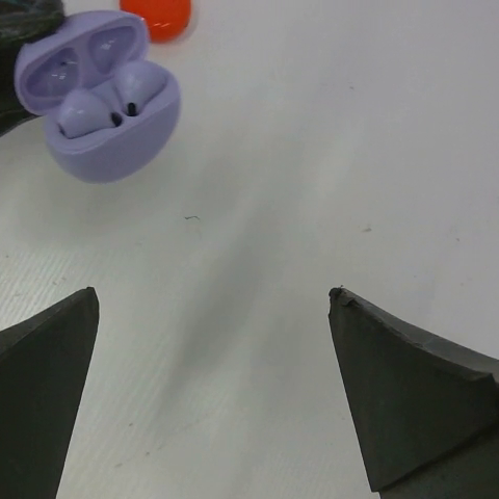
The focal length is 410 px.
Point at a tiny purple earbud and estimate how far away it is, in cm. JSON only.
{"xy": [85, 113], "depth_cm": 12.2}
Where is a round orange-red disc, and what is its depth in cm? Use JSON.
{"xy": [166, 16], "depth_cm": 27.0}
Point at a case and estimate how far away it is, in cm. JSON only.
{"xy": [97, 42], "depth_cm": 12.5}
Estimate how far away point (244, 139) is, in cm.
28.4
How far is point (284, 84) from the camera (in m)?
0.29
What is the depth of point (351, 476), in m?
0.26
